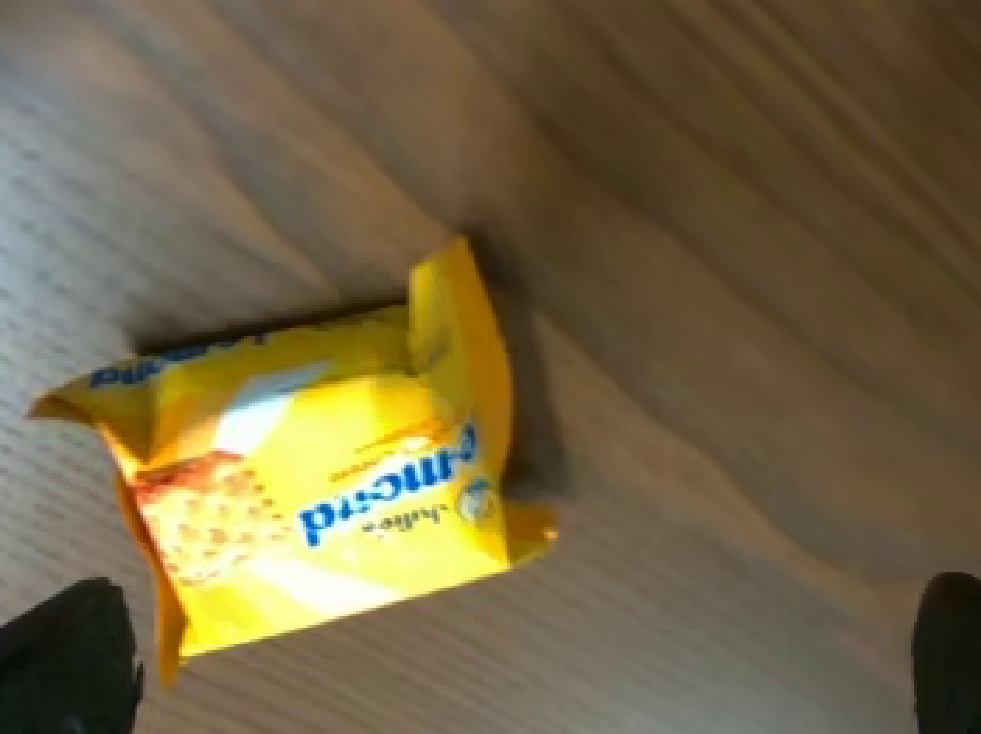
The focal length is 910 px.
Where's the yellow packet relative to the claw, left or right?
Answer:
Left.
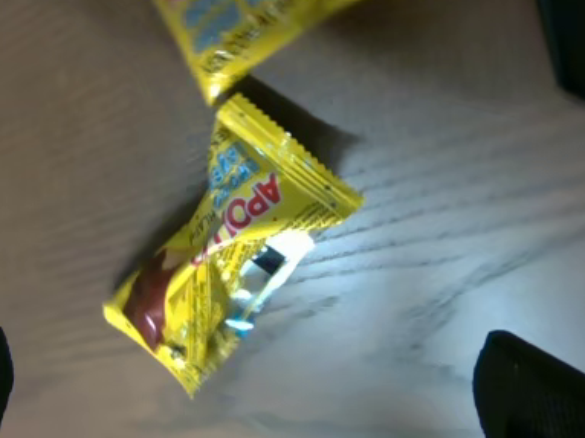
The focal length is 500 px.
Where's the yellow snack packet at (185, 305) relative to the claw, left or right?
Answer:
Left.
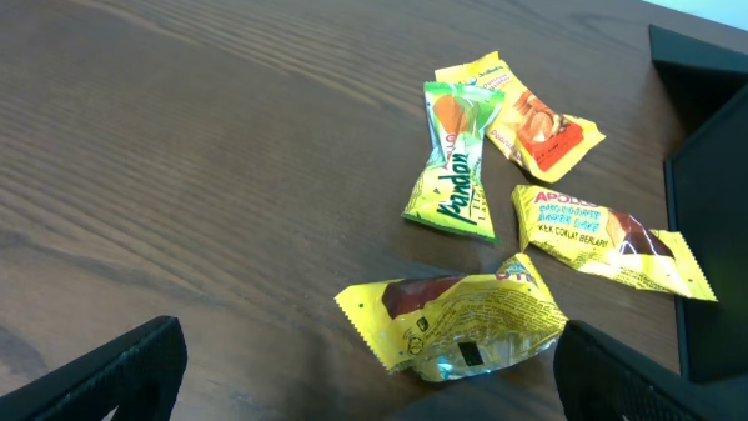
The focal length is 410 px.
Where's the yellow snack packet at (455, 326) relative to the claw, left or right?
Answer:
Right.
